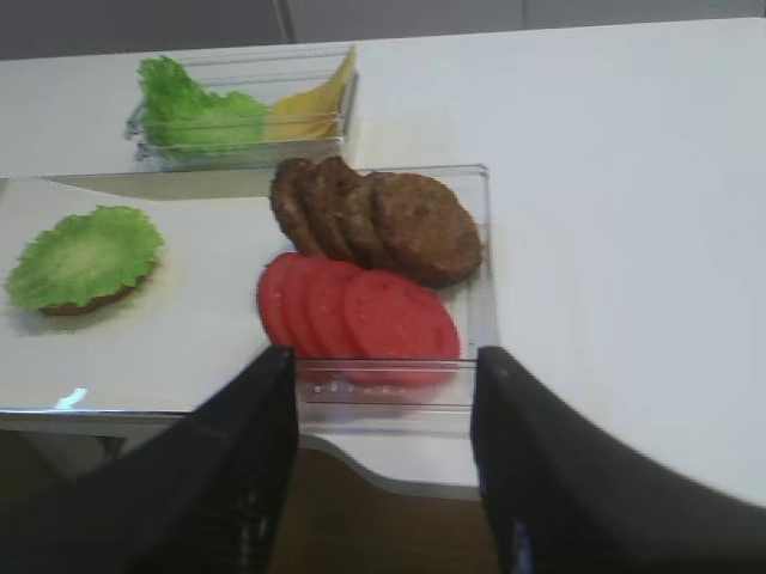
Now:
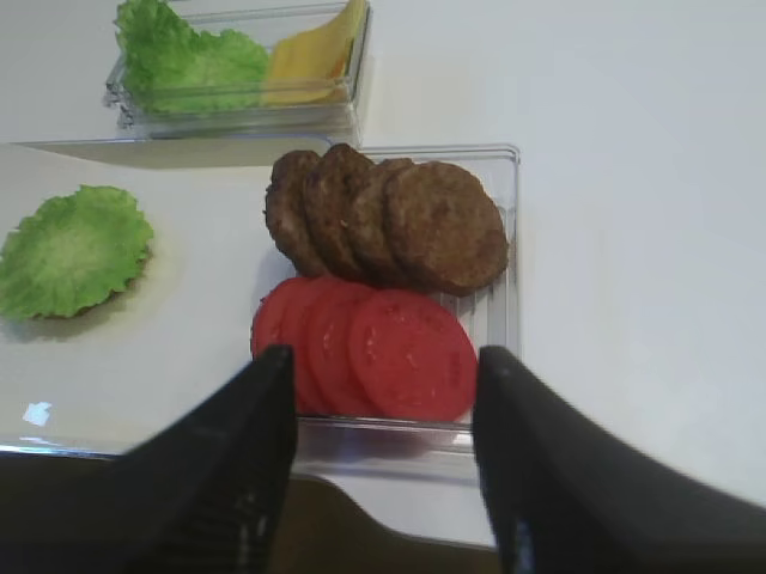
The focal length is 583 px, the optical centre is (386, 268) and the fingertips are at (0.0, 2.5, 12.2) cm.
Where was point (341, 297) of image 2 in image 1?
[335, 272]
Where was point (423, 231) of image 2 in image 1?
[407, 223]
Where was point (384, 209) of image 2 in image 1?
[373, 205]
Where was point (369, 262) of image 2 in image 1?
[359, 247]
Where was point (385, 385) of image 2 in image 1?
[377, 345]
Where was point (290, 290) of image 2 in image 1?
[290, 261]
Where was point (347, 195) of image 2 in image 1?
[341, 195]
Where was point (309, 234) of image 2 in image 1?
[307, 221]
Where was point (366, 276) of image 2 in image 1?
[357, 260]
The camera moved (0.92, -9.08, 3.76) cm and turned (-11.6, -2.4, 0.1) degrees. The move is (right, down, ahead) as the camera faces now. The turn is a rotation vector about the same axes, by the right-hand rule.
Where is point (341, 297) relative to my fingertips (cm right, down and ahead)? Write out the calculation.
In image 1: (335, 272)
Lens distortion: small
Without the rotation = (335, 272) rotated by (11.6, 2.4, -0.1) degrees = (359, 153)
Parallax in y = 153 - 297 = -144 px
Pixels from centre = 153 - 268 = -115 px
Depth = (focal length · move down - pixels from centre · move ahead) / parallax = (583 · (-9.08) - (-115) · 3.76) / (-144) = (-5293.64 - (-432.4)) / (-144) = -4861.24 / (-144) = 33.8 cm
Right of the camera = (x - centre x) · depth / focal length = (341 - 386) · 33.8 / 583 = -2.6 cm
Down from the camera = (y - centre y) · depth / focal length = (297 - 268) · 33.8 / 583 = 1.7 cm
From the fingertips = (right, down, depth) - fingertips = (-2.6, 1.7, 33.8) - (0.0, 2.5, 12.2) = (-2.6, -0.8, 21.6) cm
Between the fingers? no
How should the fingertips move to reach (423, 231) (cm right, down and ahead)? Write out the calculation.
In image 1: (407, 223)
Lens distortion: small
Without the rotation = (407, 223) rotated by (11.6, 2.4, -0.1) degrees = (433, 100)
Parallax in y = 100 - 231 = -131 px
Pixels from centre = 100 - 268 = -168 px
Depth = (focal length · move down - pixels from centre · move ahead) / parallax = (583 · (-9.08) - (-168) · 3.76) / (-131) = (-5293.64 - (-631.68)) / (-131) = -4661.96 / (-131) = 35.6 cm
Right of the camera = (x - centre x) · depth / focal length = (423 - 386) · 35.6 / 583 = 2.3 cm
Down from the camera = (y - centre y) · depth / focal length = (231 - 268) · 35.6 / 583 = -2.3 cm
From the fingertips = (right, down, depth) - fingertips = (2.3, -2.3, 35.6) - (0.0, 2.5, 12.2) = (2.3, -4.8, 23.4) cm
Between the fingers? no
